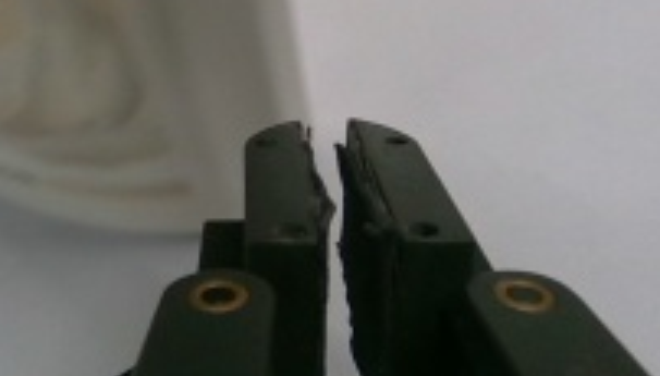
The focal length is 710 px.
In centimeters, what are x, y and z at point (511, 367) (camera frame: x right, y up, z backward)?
(1.5, -1.5, -6.4)

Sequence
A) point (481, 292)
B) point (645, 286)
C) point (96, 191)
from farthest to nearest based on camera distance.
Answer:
point (645, 286)
point (96, 191)
point (481, 292)

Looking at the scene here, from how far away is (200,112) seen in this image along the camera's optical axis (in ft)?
0.37

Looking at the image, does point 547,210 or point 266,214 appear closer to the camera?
point 266,214

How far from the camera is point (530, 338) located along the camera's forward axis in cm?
6.7

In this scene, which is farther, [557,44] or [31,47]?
[557,44]

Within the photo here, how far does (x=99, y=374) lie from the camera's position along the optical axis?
14.6 cm

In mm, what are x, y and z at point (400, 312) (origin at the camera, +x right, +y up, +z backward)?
(7, -13, -78)

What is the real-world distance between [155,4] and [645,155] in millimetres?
124

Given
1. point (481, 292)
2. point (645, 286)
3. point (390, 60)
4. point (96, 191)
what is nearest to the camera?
point (481, 292)

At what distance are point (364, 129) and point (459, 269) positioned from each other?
0.03 meters

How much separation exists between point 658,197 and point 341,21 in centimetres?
8.5

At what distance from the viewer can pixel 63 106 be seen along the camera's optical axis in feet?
0.36

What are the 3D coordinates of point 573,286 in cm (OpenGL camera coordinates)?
(5.0, -2.0, -15.6)

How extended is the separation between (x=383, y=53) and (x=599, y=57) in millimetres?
53

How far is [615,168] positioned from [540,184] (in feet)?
0.06

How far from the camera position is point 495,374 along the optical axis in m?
0.07

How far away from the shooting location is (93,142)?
11.8cm

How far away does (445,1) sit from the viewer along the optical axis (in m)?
0.19

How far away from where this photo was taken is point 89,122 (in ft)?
0.37

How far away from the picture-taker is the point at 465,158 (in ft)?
0.55

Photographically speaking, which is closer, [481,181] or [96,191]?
[96,191]

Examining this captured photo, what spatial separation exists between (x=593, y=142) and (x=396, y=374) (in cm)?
10.9
